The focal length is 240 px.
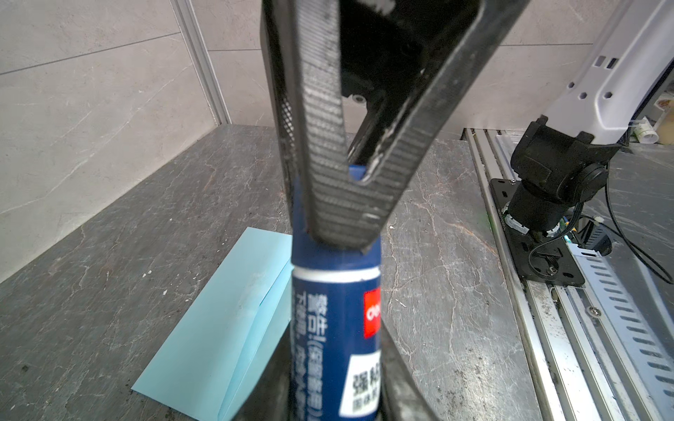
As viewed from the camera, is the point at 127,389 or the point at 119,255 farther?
the point at 119,255

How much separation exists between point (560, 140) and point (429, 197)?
0.634 feet

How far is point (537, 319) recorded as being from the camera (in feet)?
0.893

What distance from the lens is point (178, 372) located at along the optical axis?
25.1 cm

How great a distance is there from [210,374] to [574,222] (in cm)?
46.6

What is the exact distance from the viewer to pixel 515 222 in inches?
13.73

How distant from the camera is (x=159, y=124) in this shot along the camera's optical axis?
1.922 ft

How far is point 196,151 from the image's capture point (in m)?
0.613

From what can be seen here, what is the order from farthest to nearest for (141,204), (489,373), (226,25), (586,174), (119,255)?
(226,25) > (141,204) > (119,255) > (586,174) > (489,373)

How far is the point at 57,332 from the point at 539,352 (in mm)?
559

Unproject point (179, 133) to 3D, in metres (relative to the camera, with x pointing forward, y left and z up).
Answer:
(0.642, 0.429, 0.167)

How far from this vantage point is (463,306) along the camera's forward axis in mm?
285

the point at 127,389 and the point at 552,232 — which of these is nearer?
the point at 127,389

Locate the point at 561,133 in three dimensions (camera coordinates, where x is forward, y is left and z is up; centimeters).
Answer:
(26.3, -25.2, 6.8)

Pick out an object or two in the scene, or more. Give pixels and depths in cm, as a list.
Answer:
- blue glue stick (335, 320): 5.6 cm

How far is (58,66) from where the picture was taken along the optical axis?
0.408m

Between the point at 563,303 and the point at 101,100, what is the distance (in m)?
0.823

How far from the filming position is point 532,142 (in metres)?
0.291
